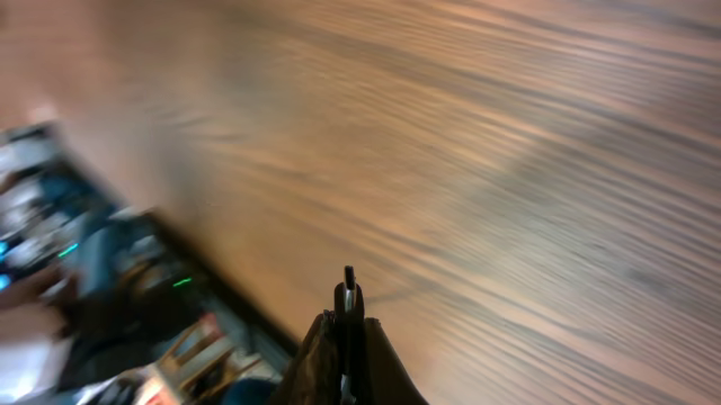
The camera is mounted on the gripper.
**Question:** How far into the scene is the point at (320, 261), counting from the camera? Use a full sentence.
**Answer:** The distance from the camera to the point at (320, 261) is 27.0 centimeters.

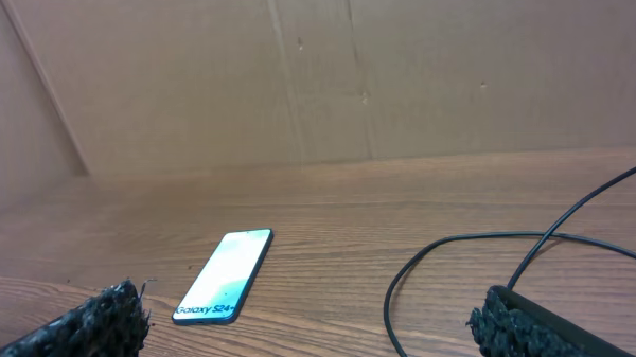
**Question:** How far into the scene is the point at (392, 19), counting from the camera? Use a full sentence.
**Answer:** The distance from the camera to the point at (392, 19) is 53.8 centimeters.

